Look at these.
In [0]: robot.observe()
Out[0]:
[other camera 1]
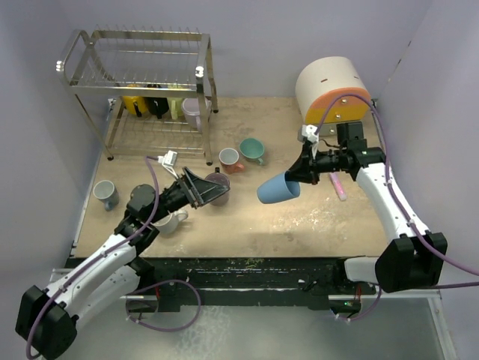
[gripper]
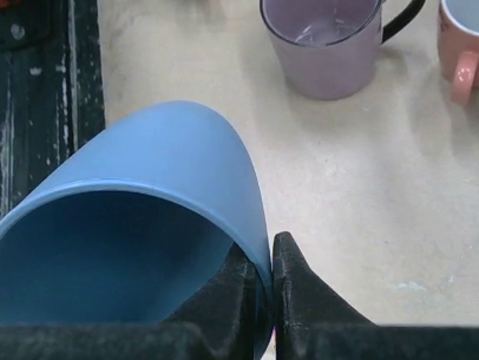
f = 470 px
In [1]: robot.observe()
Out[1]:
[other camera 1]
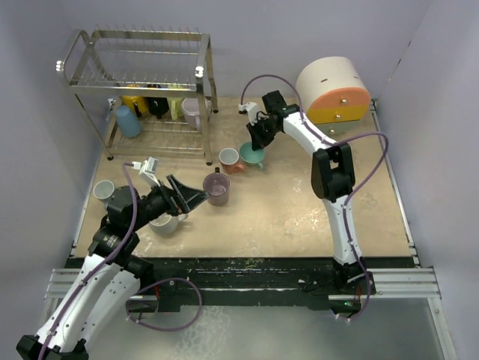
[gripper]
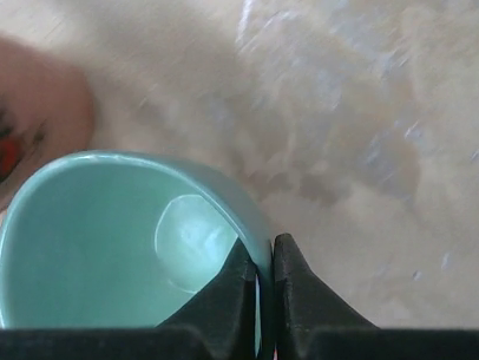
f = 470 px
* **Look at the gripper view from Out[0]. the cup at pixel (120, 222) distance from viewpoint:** 175 millimeters
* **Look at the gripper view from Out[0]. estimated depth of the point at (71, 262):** 152 millimeters
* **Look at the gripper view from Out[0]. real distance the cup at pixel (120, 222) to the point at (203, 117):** 50 millimeters
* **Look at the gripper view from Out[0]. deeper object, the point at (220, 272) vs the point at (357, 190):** the point at (357, 190)
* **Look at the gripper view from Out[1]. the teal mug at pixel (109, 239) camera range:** 167 millimeters
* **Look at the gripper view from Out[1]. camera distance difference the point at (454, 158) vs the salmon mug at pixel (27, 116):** 25 millimeters
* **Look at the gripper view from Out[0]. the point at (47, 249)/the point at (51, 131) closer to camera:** the point at (47, 249)
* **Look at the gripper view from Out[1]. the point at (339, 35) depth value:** 169 millimeters
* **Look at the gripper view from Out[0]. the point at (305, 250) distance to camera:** 363 millimeters
